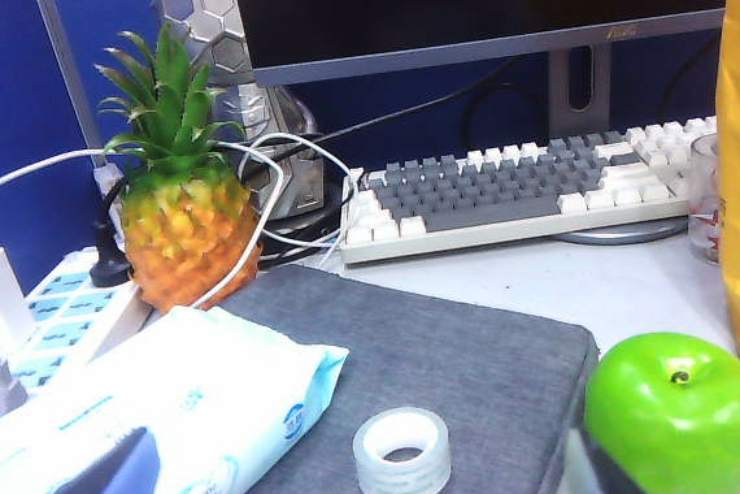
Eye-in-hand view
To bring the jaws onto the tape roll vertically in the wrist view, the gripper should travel 17 centimetres down.
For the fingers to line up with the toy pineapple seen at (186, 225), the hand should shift 16 centimetres to the left.
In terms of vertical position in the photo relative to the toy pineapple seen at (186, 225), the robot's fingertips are further down.
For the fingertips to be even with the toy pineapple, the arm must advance 30 centimetres.
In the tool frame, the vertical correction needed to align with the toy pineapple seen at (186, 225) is 15 centimetres down.
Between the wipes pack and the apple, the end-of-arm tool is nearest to the apple.
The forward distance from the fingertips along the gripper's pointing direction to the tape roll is 13 centimetres.
